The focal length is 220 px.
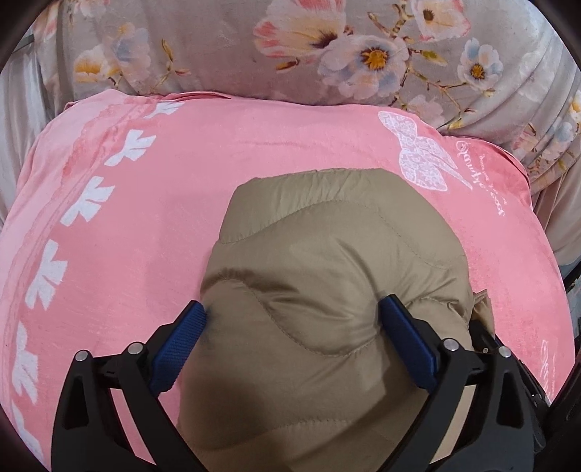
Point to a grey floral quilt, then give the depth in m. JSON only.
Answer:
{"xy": [327, 55], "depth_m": 0.357}

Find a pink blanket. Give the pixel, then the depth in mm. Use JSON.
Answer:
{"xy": [145, 225], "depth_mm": 248}

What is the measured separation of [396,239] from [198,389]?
14.0 cm

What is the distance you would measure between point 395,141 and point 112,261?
0.56 metres

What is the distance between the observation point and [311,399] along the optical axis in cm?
8.1

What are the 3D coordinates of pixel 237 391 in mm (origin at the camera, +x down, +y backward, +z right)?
(75, -87, -26)

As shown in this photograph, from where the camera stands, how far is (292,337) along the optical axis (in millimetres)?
99

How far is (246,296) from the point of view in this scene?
0.11m

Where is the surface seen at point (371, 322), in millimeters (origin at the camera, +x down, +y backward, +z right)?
(43, -101, 41)

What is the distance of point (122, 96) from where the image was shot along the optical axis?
0.41 metres

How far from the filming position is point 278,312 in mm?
104

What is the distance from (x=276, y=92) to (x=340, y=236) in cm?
50.4

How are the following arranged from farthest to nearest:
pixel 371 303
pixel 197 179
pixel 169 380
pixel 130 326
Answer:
pixel 197 179 > pixel 130 326 > pixel 371 303 > pixel 169 380

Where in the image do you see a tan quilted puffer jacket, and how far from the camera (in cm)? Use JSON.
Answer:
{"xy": [327, 276], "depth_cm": 10.4}

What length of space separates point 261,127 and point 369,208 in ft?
1.09

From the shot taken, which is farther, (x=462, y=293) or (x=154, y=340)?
(x=462, y=293)

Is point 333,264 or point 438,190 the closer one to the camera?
point 333,264

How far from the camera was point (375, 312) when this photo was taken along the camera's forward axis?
0.342ft

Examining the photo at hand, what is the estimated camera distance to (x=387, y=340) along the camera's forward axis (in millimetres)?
97

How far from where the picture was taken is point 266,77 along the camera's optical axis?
0.42 m
